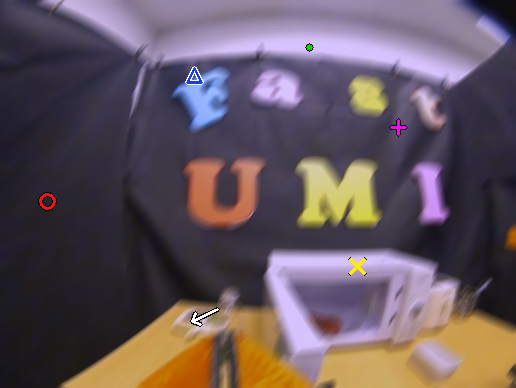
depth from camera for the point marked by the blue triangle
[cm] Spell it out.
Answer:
one hundred eight centimetres
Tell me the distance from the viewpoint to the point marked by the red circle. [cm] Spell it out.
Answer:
fifty-six centimetres
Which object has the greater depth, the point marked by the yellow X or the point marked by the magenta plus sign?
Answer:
the point marked by the magenta plus sign
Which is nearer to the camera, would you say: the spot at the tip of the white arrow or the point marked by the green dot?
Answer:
the spot at the tip of the white arrow
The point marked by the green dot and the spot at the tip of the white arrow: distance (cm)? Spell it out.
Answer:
one hundred fifty-seven centimetres
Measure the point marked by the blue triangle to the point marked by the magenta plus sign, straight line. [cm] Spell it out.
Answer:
one hundred three centimetres
